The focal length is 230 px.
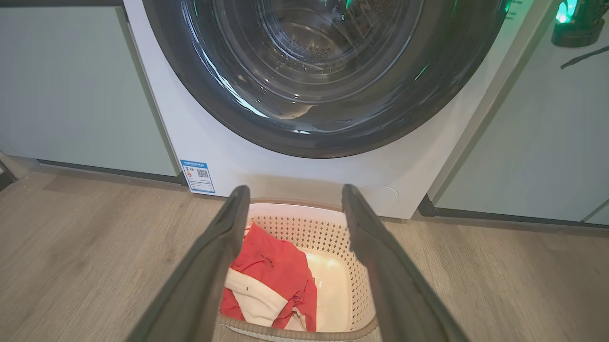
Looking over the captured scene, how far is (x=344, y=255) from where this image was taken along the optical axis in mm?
529

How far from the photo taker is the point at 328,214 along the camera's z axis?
1.605 ft

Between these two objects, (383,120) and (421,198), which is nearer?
(383,120)

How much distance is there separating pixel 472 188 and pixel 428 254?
0.19 metres

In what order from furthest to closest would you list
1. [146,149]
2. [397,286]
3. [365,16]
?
[146,149] > [365,16] > [397,286]

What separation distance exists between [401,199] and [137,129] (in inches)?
25.20

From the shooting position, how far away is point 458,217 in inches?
24.90

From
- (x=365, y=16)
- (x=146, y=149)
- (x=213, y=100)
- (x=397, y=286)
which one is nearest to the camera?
(x=397, y=286)

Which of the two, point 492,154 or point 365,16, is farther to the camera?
point 492,154

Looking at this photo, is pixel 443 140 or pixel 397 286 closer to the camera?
pixel 397 286

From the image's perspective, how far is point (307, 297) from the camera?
1.448 feet

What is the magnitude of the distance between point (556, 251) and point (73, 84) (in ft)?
4.09

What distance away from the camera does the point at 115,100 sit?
1.563 feet

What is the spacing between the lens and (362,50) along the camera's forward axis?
372 millimetres

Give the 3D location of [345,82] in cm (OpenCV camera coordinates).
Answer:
(7.2, -13.9, 40.2)

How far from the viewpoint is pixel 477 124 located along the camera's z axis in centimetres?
43.5

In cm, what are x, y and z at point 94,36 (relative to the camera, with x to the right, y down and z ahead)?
(-36.4, -22.1, 39.1)

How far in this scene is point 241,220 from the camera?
0.09 metres

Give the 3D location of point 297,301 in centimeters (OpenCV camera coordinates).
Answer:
(-1.1, 24.8, 41.7)

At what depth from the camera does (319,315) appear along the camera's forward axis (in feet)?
1.49

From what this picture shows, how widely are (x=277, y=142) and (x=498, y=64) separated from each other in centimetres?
38.2

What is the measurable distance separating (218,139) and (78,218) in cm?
48.2

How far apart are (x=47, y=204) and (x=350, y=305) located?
2.860ft
